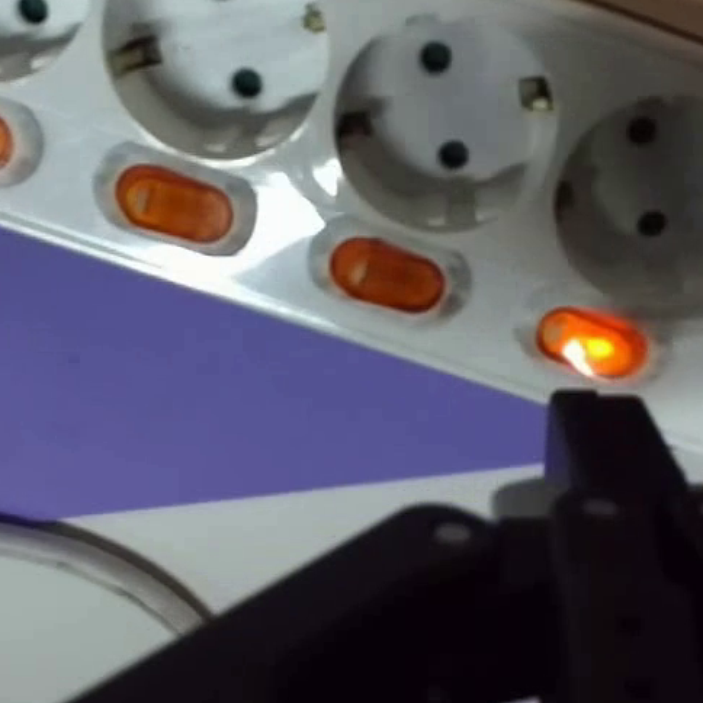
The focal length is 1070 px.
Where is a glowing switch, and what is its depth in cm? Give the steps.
Pixel: (593, 342)
Opposite edges: (537, 325), (650, 362)
Span in pixels = sqrt((650 - 537)^2 + (362 - 325)^2) = 119 px
True span ≈ 2.3 cm
Distance = focal length * true span / span in pixels = 1070 * 2.3 / 119 = 20.7 cm
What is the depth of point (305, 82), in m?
0.197
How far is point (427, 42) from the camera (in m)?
0.191
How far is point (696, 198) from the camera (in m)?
0.203
